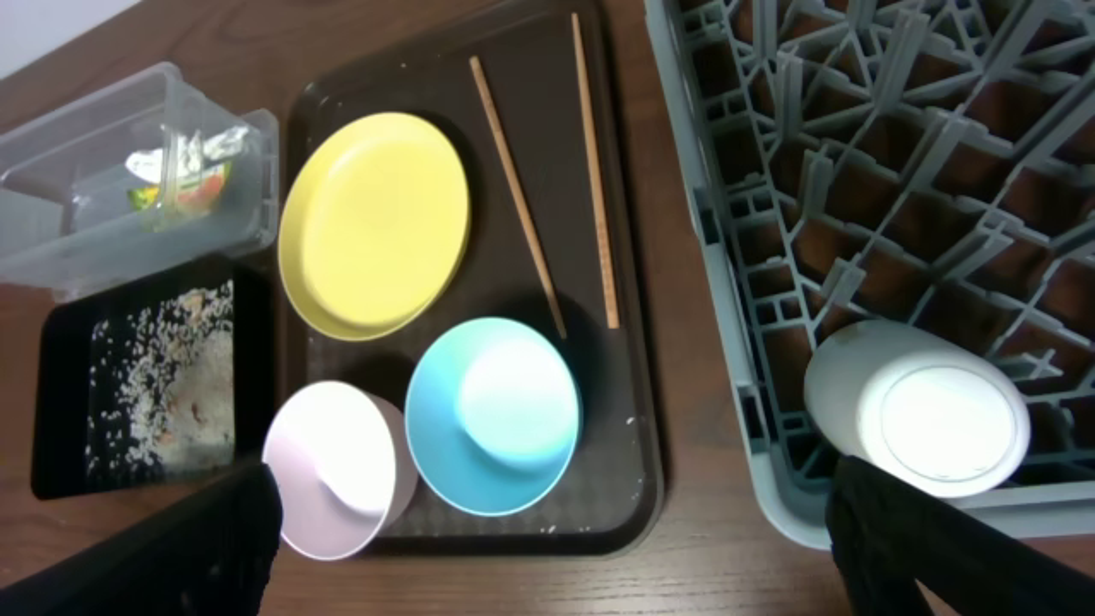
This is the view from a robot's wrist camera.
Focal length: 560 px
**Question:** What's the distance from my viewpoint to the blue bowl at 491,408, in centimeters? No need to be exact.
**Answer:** roughly 38 centimeters

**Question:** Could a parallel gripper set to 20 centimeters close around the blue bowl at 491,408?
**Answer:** yes

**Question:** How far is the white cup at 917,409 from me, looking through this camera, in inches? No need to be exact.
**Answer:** roughly 8 inches

